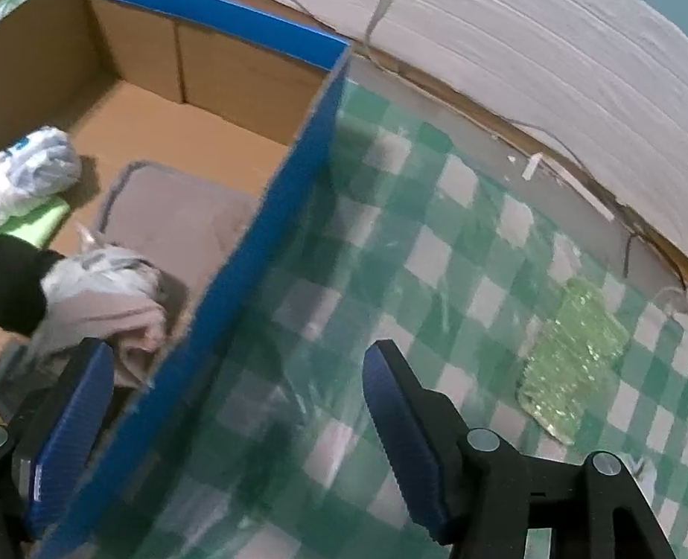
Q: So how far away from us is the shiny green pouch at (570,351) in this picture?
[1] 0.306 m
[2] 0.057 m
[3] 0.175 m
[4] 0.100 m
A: [1] 0.306 m
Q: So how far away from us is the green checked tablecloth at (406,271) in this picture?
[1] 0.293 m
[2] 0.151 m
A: [1] 0.293 m
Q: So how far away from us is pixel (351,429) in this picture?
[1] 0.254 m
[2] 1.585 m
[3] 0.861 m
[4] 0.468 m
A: [1] 0.254 m
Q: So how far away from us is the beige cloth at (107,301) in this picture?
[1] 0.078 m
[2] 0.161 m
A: [2] 0.161 m
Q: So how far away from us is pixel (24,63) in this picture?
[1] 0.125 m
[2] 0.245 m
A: [2] 0.245 m
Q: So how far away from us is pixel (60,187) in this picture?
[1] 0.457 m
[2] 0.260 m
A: [2] 0.260 m
